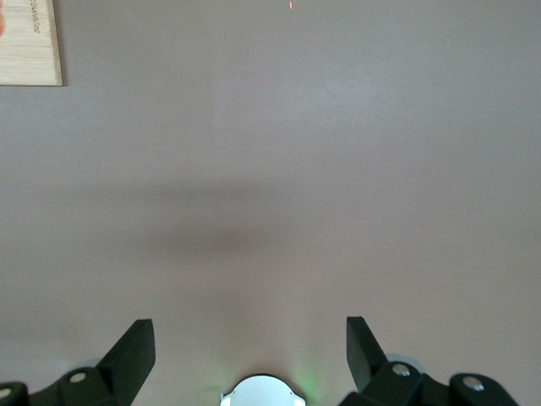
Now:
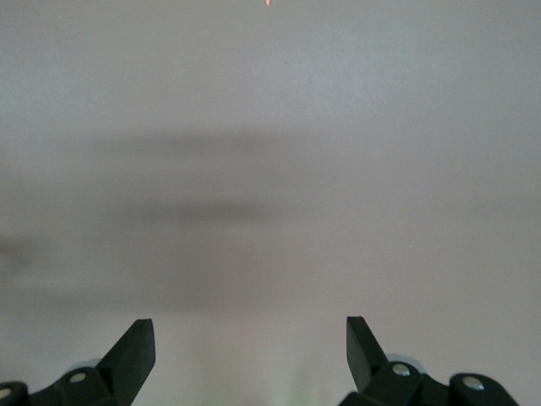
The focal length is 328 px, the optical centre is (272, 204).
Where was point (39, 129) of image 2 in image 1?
[107, 106]
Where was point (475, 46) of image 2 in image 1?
[452, 38]
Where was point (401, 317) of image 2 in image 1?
[403, 267]
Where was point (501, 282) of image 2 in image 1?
[486, 234]
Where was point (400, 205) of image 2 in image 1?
[398, 167]
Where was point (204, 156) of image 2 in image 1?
[239, 126]
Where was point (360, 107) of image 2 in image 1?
[364, 86]
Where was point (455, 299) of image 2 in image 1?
[447, 250]
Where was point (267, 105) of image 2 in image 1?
[290, 85]
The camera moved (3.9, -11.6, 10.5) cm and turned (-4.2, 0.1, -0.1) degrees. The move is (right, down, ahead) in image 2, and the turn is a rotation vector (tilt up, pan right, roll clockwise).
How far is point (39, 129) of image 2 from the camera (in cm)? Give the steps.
Match in image 1: (107, 106)
Lens distortion: small
Without the rotation = (107, 106) rotated by (4.2, -0.1, 0.1) degrees = (102, 79)
Parallax in x = 102 - 39 = 63 px
Pixels from centre = 102 - 272 = -170 px
Depth = (focal length * move right - pixels from centre * move ahead) / parallax = (328 * 3.9 - (-170) * 10.5) / 63 = (1279.2 - (-1785)) / 63 = 3064.2 / 63 = 48.6 cm
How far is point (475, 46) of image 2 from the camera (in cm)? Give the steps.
Match in image 1: (452, 38)
Lens distortion: small
Without the rotation = (452, 38) rotated by (4.2, -0.1, 0.1) degrees = (459, 7)
Parallax in y = 7 - 46 = -39 px
Pixels from centre = 7 - 204 = -197 px
Depth = (focal length * move down - pixels from centre * move ahead) / parallax = (328 * (-11.6) - (-197) * 10.5) / (-39) = (-3804.8 - (-2068.5)) / (-39) = -1736.3 / (-39) = 44.5 cm
